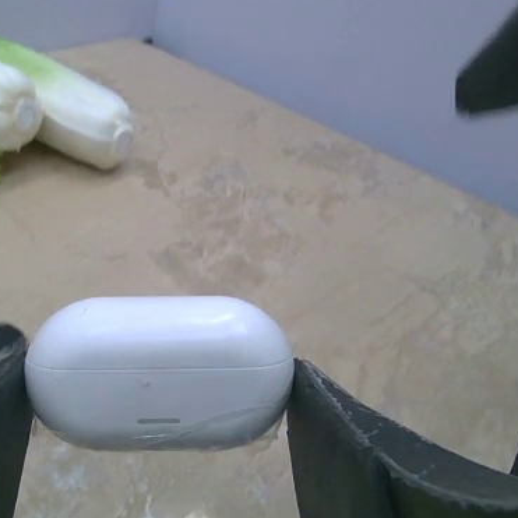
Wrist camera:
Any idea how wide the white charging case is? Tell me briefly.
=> Maybe 37 mm.
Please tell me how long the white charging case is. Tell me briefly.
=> Around 64 mm long.
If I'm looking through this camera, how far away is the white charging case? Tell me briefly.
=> 127 mm or so.
